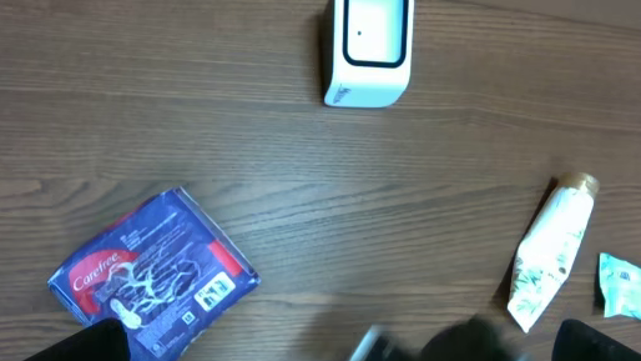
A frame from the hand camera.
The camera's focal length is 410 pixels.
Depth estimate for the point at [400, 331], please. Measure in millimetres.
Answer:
approximately 455 millimetres
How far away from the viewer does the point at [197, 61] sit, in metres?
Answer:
approximately 0.452 metres
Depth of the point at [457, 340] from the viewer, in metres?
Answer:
approximately 0.239 metres
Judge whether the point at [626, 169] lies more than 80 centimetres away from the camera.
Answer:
no
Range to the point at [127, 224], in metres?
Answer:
approximately 0.353 metres
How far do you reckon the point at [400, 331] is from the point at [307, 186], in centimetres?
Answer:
approximately 19.8 centimetres
